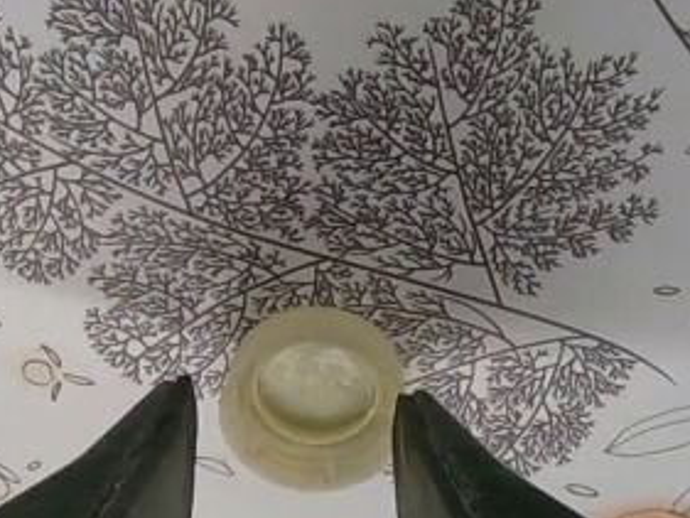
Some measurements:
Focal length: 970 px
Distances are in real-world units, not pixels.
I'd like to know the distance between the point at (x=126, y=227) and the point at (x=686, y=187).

roughly 8.7 cm

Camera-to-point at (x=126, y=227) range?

roughly 15.3 cm

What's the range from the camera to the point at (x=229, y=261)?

roughly 15.6 cm

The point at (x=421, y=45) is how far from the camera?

roughly 13.9 cm

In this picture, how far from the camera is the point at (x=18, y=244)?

roughly 15.5 cm

